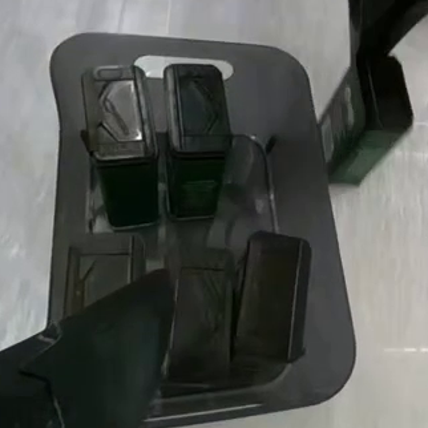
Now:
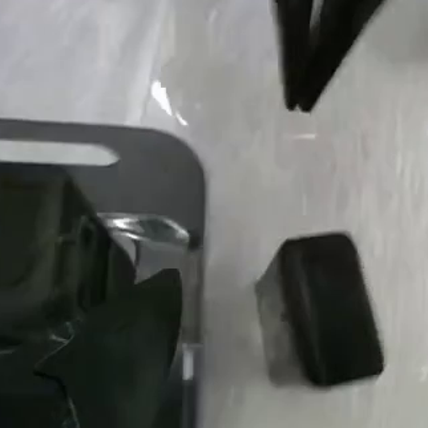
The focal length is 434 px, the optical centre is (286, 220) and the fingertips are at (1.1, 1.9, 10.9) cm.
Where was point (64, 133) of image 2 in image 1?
[206, 50]
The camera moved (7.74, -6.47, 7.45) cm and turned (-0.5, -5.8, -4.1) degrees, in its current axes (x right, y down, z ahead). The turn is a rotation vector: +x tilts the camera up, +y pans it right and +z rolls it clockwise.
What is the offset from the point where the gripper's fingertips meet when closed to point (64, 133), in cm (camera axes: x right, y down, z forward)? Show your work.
Same point in image 1: (206, 50)
Lens distortion: small
With the camera's turn undone = (206, 50) rotated by (0.5, 5.8, 4.1) degrees = (263, 44)
Parallax in x = 263 - 64 = 199 px
Pixels from centre = 263 - 286 = -23 px
Depth = (focal length · move right - pixels from centre · move ahead) / parallax = (434 · 7.74 - (-23) · 7.45) / 199 = (3359.16 - (-171.35)) / 199 = 3530.51 / 199 = 17.7 cm
Right of the camera = (x - centre x) · depth / focal length = (64 - 286) · 17.7 / 434 = -9.1 cm
Down from the camera = (y - centre y) · depth / focal length = (133 - 220) · 17.7 / 434 = -3.5 cm
Offset = (right, down, depth) - fingertips = (-9.1, -3.5, 17.7) - (1.1, 1.9, 10.9) = (-10.2, -5.4, 6.8) cm
Between the fingers? no
